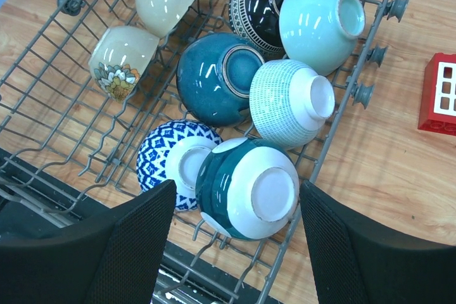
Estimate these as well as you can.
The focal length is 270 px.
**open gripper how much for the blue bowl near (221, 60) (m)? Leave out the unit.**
0.090

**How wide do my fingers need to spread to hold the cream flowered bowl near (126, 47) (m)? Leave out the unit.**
0.068

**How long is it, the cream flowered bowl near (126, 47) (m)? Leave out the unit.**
0.097

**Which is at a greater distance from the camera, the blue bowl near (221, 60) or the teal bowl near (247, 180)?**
blue bowl

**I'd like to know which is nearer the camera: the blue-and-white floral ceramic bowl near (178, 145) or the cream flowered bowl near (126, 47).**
blue-and-white floral ceramic bowl

